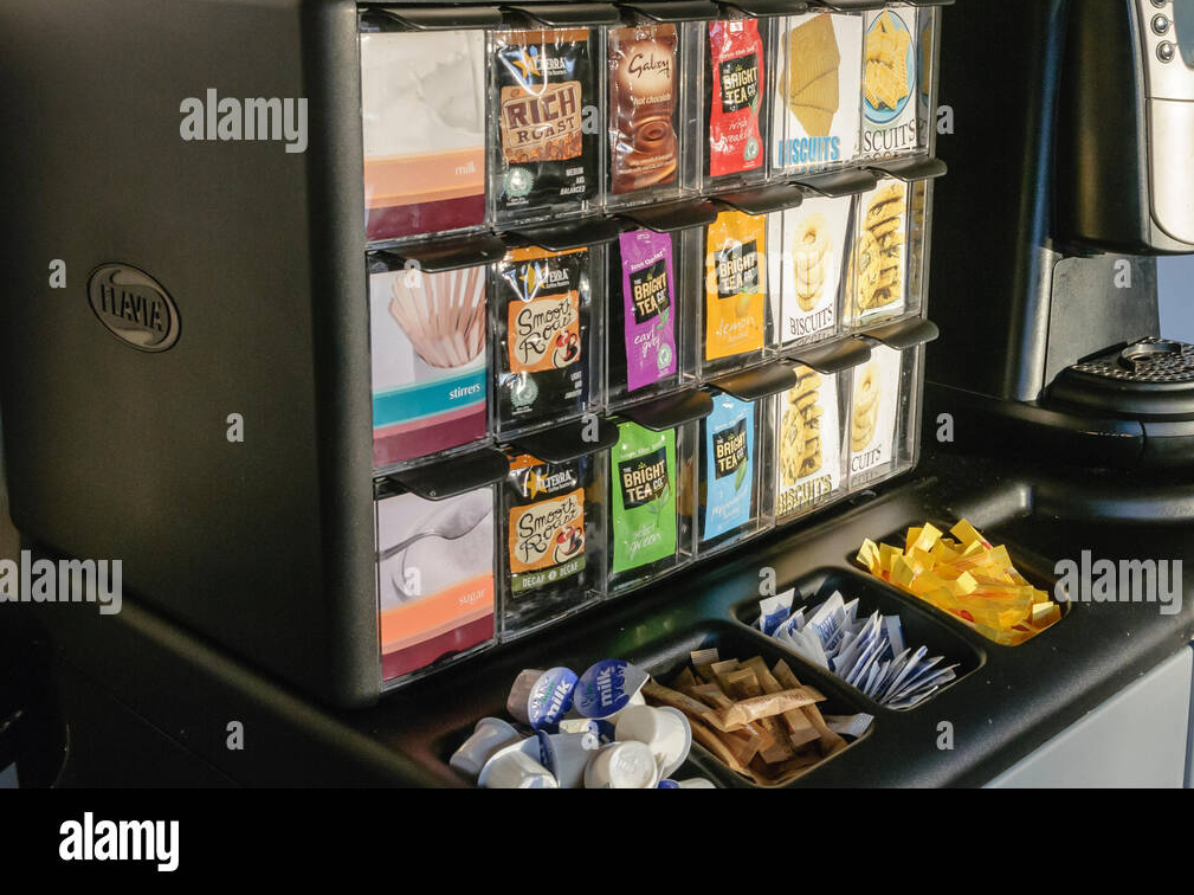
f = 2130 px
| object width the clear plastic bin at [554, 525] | 0.08 m. |
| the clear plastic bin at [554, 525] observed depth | 1.51 m. |
